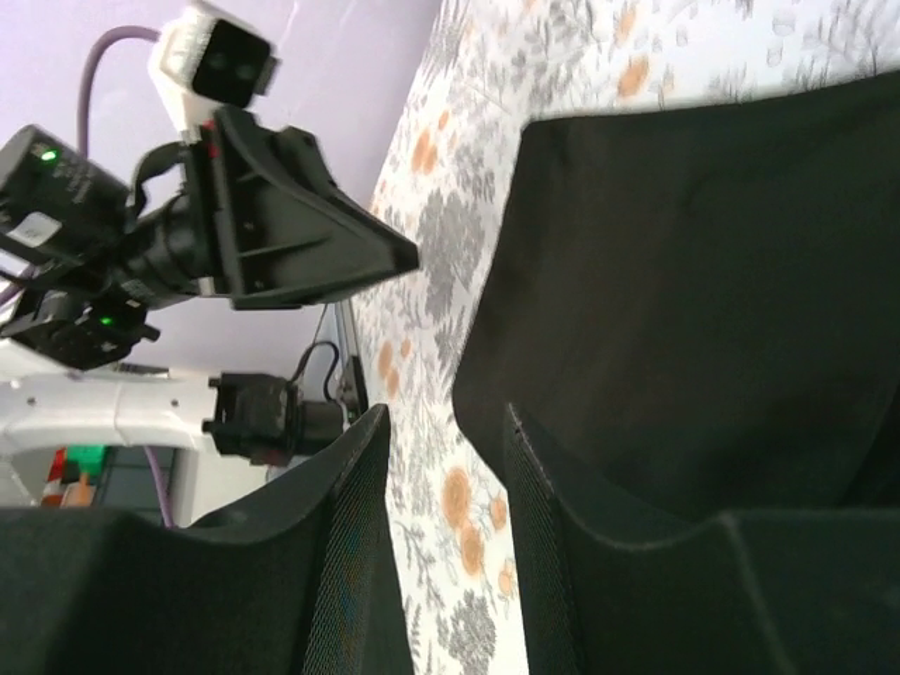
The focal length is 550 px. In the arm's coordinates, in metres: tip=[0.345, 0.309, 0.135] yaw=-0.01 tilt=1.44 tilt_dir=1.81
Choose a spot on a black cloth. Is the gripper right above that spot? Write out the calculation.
Black cloth: at (689, 310)
Spot straight below the gripper: (706, 453)
Offset right in the image ≈ 0.000 m
Offset up in the image ≈ 0.057 m
Image right, in the arm's axes = (cos(yaw), sin(yaw)) = (cos(-0.01), sin(-0.01)) = (1.000, -0.010)
Image up, in the arm's axes = (-sin(yaw), cos(yaw)) = (0.010, 1.000)
Move = offset right × image right + offset up × image up = 0.000 × (1.000, -0.010) + 0.057 × (0.010, 1.000) = (0.001, 0.057) m
Goal = tip + move = (0.345, 0.309) + (0.001, 0.057) = (0.346, 0.366) m
Length of the move = √(0.001² + 0.057²) = 0.057 m
Lined up (within 0.02 m)? 0.057 ≥ 0.02, so no
